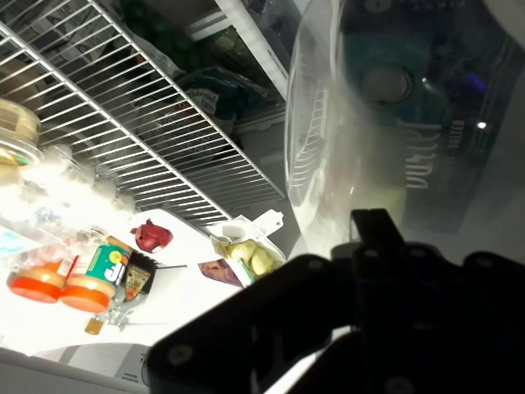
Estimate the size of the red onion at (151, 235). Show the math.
True size ≈ 6.4 cm
Edges: (144, 223), (160, 248)
Size in pixels = √((160 − 144)² + (248 − 223)²) = 30 px
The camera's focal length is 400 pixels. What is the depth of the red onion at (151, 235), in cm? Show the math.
Distance from the camera = focal length × true size / size in pixels = 400 × 6.4 / 30 = 85.3 cm
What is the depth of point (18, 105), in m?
0.550
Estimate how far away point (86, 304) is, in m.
0.832
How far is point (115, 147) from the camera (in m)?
0.657
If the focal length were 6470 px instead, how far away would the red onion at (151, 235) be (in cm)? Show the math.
Distance from the camera = focal length × true size / size in pixels = 6470 × 6.4 / 30 = 1380.3 cm
